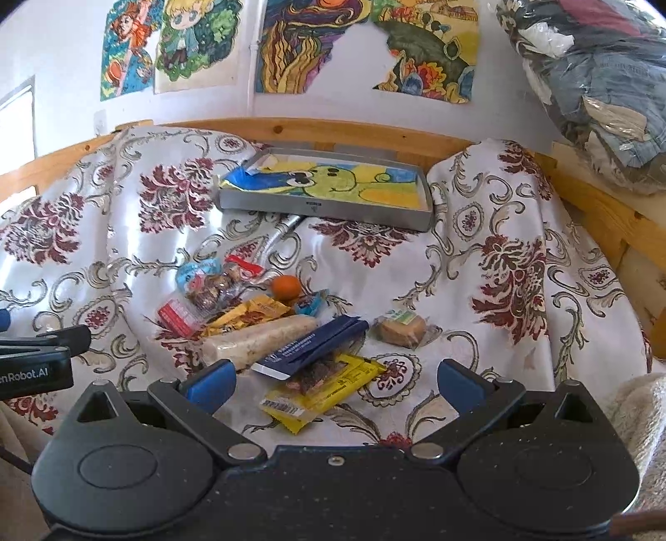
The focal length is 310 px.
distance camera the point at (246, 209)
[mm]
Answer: Roughly 505mm.
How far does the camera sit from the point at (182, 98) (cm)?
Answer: It's 66.3cm away.
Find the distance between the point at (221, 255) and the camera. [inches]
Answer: 17.4in or so.
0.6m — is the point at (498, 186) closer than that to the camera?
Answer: Yes
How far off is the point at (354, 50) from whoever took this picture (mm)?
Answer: Roughly 586mm from the viewpoint.
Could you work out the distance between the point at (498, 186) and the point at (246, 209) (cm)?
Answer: Somewhere around 42.6cm.
